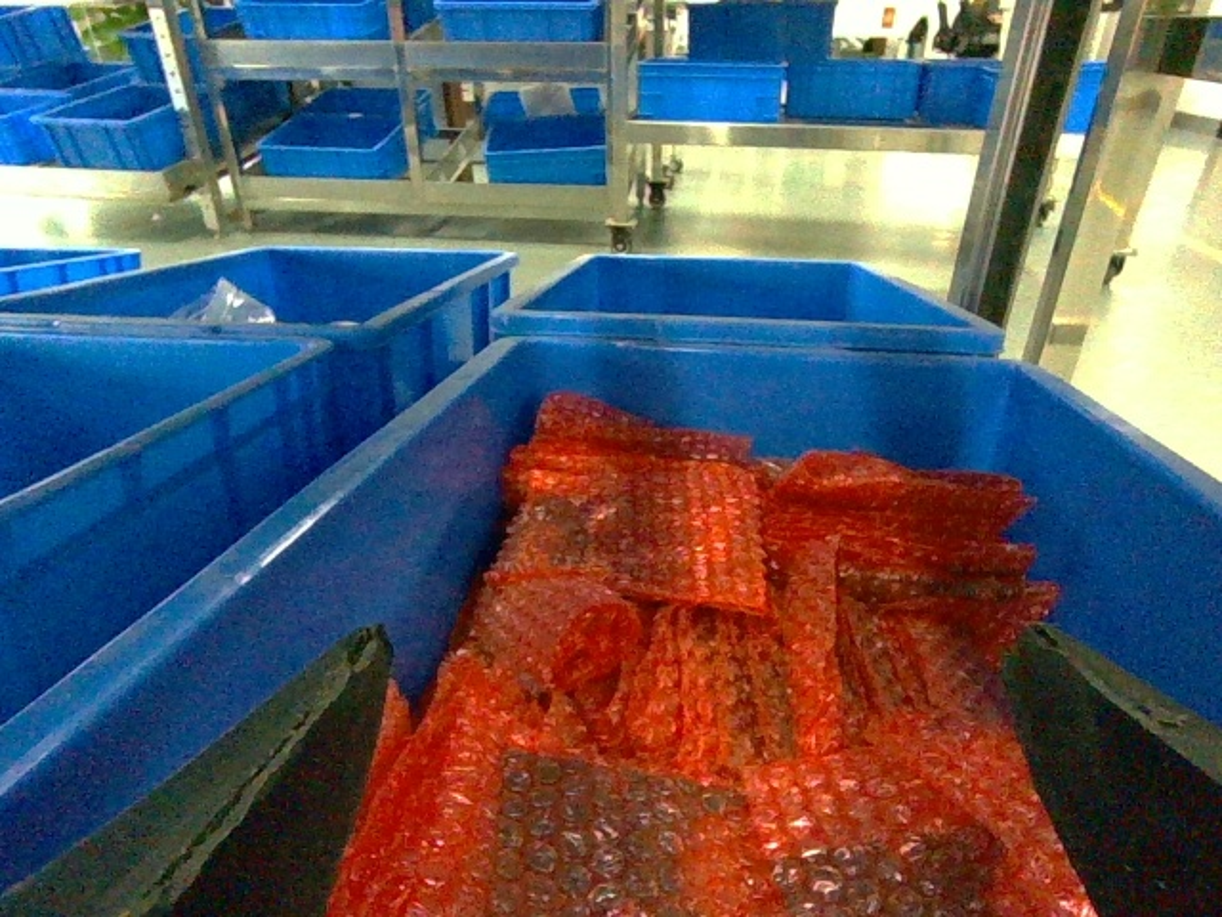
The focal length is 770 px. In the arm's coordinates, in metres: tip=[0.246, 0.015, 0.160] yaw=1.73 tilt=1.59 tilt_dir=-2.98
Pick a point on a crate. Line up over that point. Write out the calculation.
Crate: at (631, 383)
Spot straight below the gripper: below the picture
Error right in the picture ≈ -0.011 m
Error up in the picture ≈ 0.413 m
Picture right, in the arm's axes = (cos(yaw), sin(yaw)) = (cos(1.73), sin(1.73)) = (-0.159, 0.987)
Picture up, in the arm's axes = (-sin(yaw), cos(yaw)) = (-0.987, -0.159)
Move = error right × picture right + error up × picture up = -0.011 × (-0.159, 0.987) + 0.413 × (-0.987, -0.159) = (-0.406, -0.077) m
Target = tip + move = (0.246, 0.015) + (-0.406, -0.077) = (-0.160, -0.062) m
Distance to move = √((-0.406)² + (-0.077)²) = 0.413 m
Lined up before moving (within 0.02 m)? 0.413 ≥ 0.02, so no
